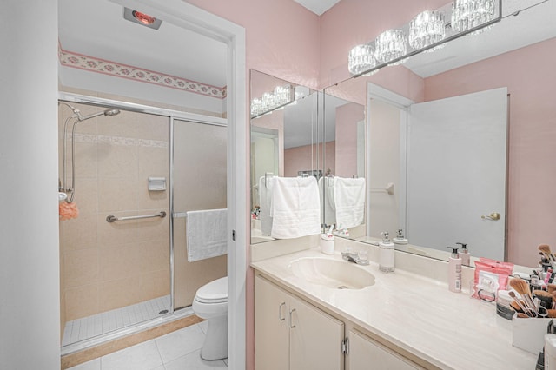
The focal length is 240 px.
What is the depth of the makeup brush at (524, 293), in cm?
66.7
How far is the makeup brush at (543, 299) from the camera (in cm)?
61.5
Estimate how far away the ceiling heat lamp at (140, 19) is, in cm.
163.5
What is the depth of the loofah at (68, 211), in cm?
147.6
